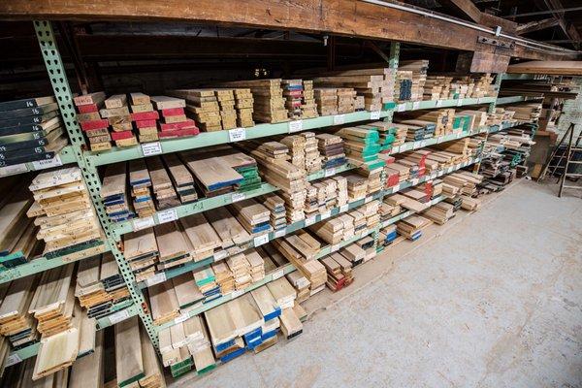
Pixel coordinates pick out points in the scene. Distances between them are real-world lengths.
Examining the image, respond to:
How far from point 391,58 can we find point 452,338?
2.73 m

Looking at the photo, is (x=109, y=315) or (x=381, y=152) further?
(x=381, y=152)

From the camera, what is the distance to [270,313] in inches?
93.1

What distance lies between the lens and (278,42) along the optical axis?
3.31m

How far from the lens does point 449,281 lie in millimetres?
3160

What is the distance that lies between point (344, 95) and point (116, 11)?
1.70 metres

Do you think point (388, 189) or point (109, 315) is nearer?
point (109, 315)

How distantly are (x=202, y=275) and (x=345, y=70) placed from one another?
2.58 meters

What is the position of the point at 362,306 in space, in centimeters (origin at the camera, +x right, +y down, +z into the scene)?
(77, 122, 286)

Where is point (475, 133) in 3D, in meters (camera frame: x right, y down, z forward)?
(2.80, -0.92, 3.99)

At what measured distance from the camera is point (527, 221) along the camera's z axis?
14.3 ft

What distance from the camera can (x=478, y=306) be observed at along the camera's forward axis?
9.30 ft

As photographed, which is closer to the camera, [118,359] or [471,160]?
[118,359]

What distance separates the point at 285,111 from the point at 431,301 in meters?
2.57

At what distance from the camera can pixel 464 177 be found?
4.36 metres

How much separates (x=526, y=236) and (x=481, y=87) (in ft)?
7.62

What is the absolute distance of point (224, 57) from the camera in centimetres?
398

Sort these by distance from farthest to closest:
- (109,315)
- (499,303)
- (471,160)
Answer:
(471,160), (499,303), (109,315)

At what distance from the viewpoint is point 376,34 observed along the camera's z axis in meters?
2.10

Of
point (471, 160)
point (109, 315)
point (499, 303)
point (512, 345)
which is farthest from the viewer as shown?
point (471, 160)

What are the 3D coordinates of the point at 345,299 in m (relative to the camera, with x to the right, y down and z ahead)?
(0.61, 1.17, 2.93)

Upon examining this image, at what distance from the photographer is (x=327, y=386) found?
215 cm

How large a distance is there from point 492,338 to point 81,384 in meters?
3.46
